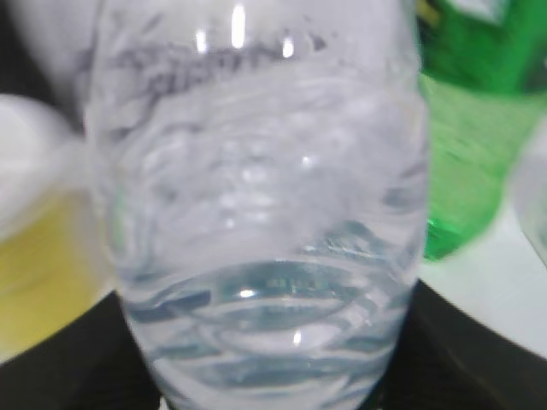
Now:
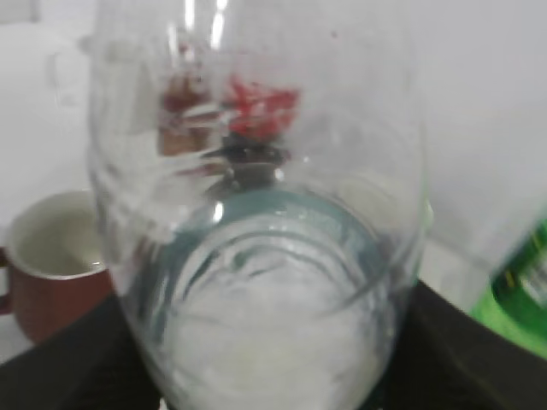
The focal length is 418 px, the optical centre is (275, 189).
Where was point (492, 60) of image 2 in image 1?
out of view
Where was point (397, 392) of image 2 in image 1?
on the gripper
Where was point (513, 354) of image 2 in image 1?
on the gripper
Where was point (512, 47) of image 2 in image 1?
out of view
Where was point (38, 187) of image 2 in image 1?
out of view
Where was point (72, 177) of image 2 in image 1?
out of view
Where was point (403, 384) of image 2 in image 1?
on the gripper
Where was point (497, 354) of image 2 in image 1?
on the gripper
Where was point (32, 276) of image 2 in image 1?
out of view
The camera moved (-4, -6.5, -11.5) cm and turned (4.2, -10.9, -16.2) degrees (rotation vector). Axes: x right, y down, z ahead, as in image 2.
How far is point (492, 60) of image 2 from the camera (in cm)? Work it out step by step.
Match in image 1: out of view, so can't triangulate
Depth by eye ≈ 33.5 cm
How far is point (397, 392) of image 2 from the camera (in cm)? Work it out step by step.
Match in image 1: it moves with the camera, so can't triangulate
Depth by eye ≈ 8.9 cm
